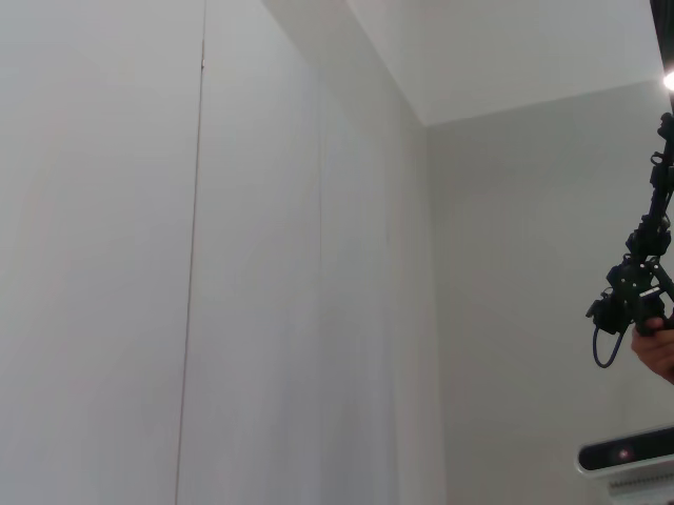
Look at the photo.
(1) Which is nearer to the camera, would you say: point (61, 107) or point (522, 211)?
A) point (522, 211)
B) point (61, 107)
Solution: B
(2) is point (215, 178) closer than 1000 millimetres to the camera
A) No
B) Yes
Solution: B
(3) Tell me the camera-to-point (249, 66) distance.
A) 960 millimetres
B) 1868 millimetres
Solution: A
